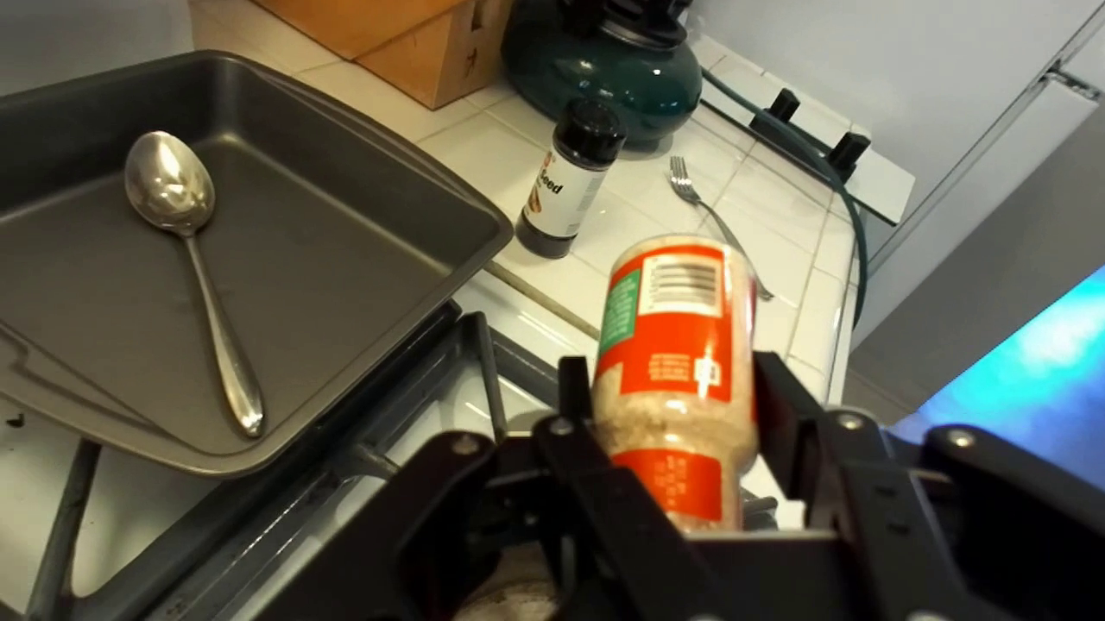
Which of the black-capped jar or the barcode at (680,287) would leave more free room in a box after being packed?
The barcode
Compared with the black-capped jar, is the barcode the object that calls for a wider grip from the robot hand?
No
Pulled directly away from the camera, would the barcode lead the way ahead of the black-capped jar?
No
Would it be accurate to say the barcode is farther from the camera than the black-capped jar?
No
